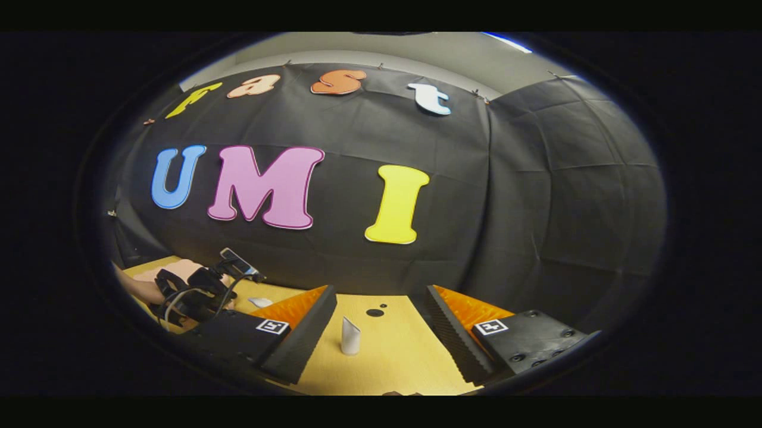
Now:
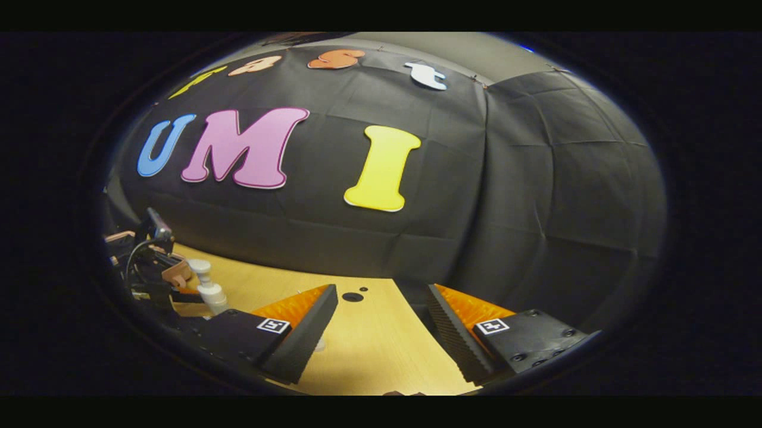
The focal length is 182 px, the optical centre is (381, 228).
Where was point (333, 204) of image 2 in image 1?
[356, 241]
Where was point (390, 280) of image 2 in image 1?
[405, 297]
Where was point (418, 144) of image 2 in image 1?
[427, 180]
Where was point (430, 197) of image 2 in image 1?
[438, 227]
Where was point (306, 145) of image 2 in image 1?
[325, 187]
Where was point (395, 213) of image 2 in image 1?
[409, 244]
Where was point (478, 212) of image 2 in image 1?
[482, 235]
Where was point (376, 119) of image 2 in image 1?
[387, 156]
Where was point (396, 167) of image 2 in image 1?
[409, 205]
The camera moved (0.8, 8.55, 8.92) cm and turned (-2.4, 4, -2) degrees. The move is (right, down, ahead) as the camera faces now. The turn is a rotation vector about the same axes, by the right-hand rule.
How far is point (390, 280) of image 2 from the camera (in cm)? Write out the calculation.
Match in image 1: (405, 297)
Lens distortion: too large to triangulate
Depth ≈ 58.3 cm
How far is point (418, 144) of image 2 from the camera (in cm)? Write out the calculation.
Match in image 1: (427, 180)
Lens distortion: too large to triangulate
Depth ≈ 45.2 cm
